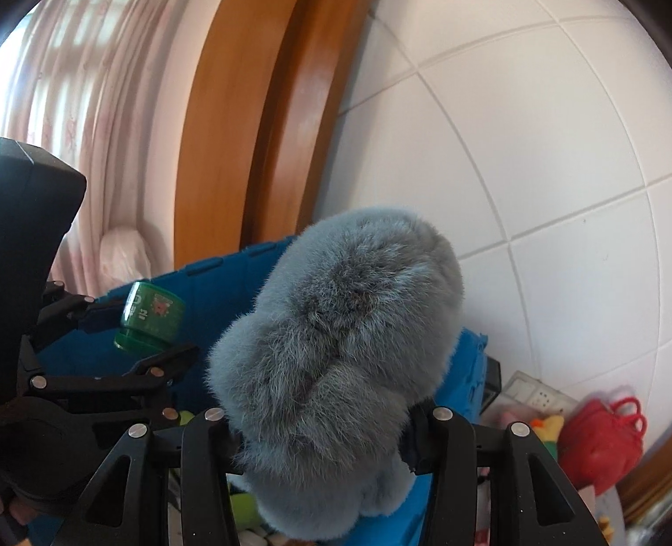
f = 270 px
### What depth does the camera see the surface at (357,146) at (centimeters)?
57.9 centimeters

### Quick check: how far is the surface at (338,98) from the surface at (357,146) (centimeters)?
12.3 centimeters

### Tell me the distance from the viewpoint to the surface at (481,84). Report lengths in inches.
16.2 inches

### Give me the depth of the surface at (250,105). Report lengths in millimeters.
482 millimeters

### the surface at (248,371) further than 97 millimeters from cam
nope

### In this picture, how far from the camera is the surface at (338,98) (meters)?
0.510 meters

